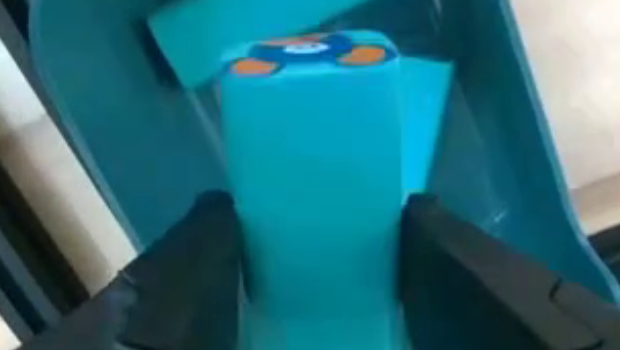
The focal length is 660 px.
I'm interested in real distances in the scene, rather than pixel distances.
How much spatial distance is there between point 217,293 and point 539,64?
15.7 cm

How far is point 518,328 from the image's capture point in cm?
6.9

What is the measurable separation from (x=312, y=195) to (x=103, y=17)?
94mm

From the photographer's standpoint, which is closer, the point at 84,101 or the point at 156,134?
the point at 84,101

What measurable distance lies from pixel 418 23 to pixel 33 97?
12.5 centimetres

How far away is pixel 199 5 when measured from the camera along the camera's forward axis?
0.169 metres

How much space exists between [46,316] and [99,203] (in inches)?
1.69

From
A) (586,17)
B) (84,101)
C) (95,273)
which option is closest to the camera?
(84,101)

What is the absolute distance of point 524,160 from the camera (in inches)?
7.56

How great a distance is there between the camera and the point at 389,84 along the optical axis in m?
0.087

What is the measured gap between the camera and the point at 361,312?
0.104 metres

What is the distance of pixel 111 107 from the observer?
16.2 centimetres

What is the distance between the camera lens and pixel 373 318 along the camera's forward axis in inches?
4.10

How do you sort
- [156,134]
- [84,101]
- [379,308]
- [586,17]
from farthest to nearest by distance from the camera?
[586,17] > [156,134] > [84,101] > [379,308]

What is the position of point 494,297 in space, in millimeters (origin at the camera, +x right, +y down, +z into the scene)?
(19, 13, 73)

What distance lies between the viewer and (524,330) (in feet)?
0.221

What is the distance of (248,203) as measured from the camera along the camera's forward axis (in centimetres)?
9.4

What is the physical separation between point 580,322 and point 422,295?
28 millimetres

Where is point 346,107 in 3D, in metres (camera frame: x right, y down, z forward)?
(0.005, -0.009, 0.088)

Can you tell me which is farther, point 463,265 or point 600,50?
point 600,50

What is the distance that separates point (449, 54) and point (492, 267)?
0.125m

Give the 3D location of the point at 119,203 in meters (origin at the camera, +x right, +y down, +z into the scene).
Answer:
(-0.046, 0.007, 0.160)

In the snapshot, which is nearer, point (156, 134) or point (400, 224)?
point (400, 224)
